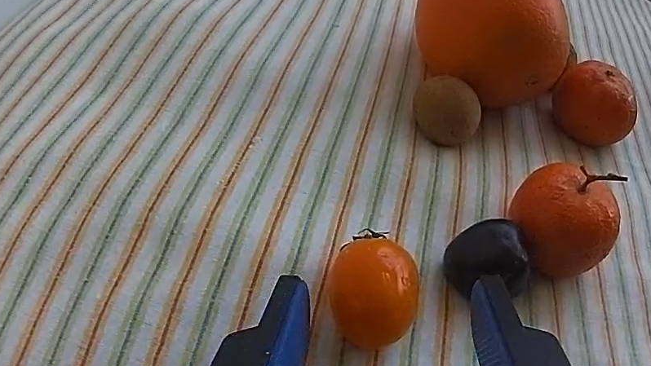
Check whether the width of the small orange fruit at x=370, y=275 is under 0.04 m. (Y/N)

Y

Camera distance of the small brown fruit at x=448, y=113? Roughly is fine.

0.18 m

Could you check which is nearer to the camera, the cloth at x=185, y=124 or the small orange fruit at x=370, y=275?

the small orange fruit

